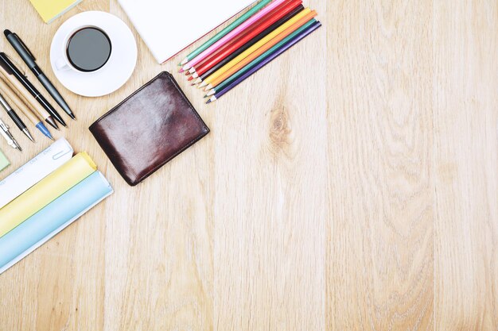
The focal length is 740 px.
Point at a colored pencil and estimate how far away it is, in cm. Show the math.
Location: (265, 62)
Edges: (206, 102), (320, 23)
Apparent size = sqrt((320 - 206)**2 + (102 - 23)**2) = 139 px
True size ~ 17.5 cm
Distance from the camera = focal length * true size / apparent size = 740 * 17.5 / 139 = 93.2 cm
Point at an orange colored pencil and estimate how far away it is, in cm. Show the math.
Location: (262, 49)
Edges: (201, 86), (316, 12)
Apparent size = sqrt((316 - 201)**2 + (86 - 12)**2) = 137 px
True size ~ 17.0 cm
Distance from the camera = focal length * true size / apparent size = 740 * 17.0 / 137 = 91.8 cm
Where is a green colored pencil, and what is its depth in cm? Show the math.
Location: (257, 60)
Edges: (204, 97), (316, 20)
Apparent size = sqrt((316 - 204)**2 + (97 - 20)**2) = 136 px
True size ~ 17.0 cm
Distance from the camera = focal length * true size / apparent size = 740 * 17.0 / 136 = 92.5 cm
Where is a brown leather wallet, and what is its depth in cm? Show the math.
Location: (148, 128)
Edges: (110, 159), (188, 100)
Apparent size = sqrt((188 - 110)**2 + (159 - 100)**2) = 98 px
True size ~ 12.1 cm
Distance from the camera = focal length * true size / apparent size = 740 * 12.1 / 98 = 91.4 cm
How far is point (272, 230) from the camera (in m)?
0.93
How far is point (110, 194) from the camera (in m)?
0.92
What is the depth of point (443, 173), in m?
0.94
